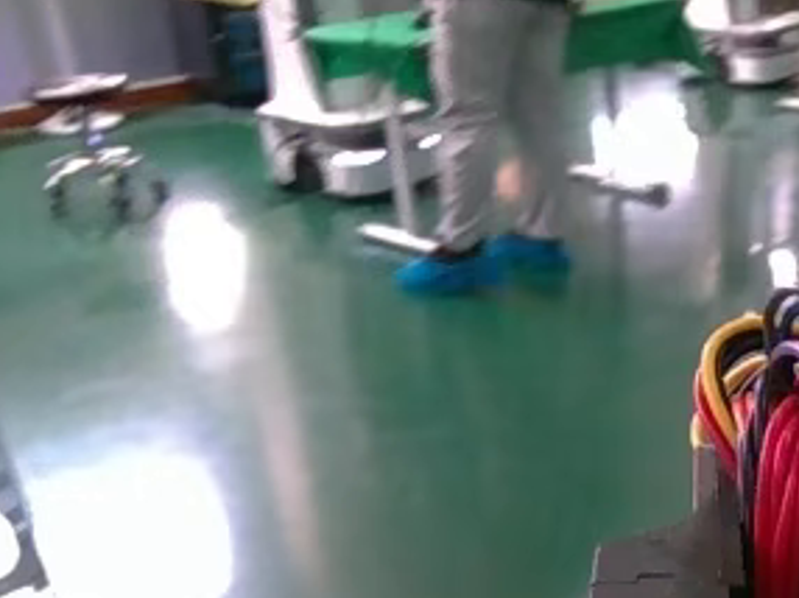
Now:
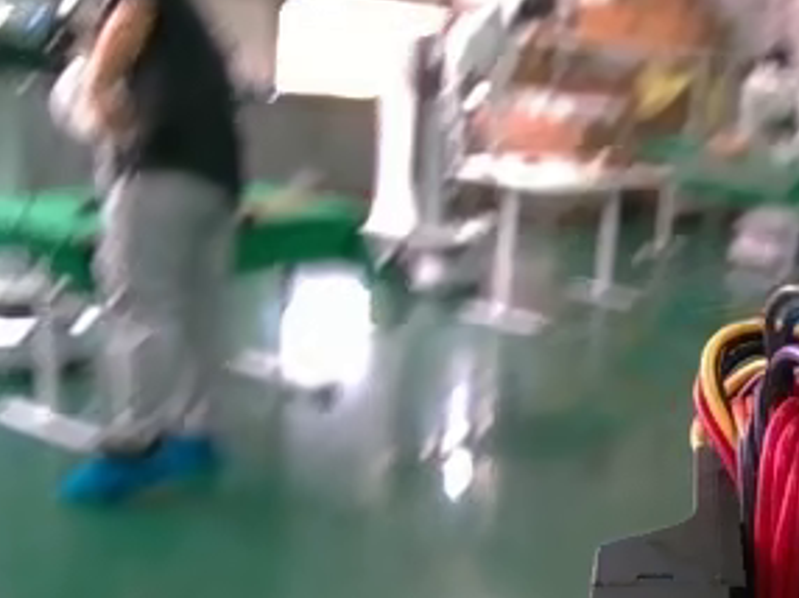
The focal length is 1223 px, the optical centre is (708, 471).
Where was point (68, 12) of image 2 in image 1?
out of view
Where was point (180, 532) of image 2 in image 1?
[536, 332]
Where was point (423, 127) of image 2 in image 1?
out of view
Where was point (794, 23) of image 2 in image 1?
out of view
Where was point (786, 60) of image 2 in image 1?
out of view
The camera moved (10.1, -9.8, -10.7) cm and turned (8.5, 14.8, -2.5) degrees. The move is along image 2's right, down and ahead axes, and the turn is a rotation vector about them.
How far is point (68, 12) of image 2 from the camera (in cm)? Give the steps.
Same point in image 1: out of view, so can't triangulate
Estimated depth ≈ 345.7 cm
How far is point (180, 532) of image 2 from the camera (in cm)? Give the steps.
Same point in image 1: (536, 332)
Lens distortion: small
With the camera's turn undone = (536, 332) rotated by (-8.5, -14.8, 2.5) degrees = (198, 496)
Parallax in y = 496 − 532 = -36 px
Pixels from centre = 496 − 471 = 25 px
Depth = (focal length × move down − pixels from centre × move ahead) ÷ parallax = (1223 × (-9.8) − 25 × (-10.7)) ÷ (-36) = (-11985.4 − (-267.5)) ÷ (-36) = -11717.9 ÷ (-36) = 325.5 cm
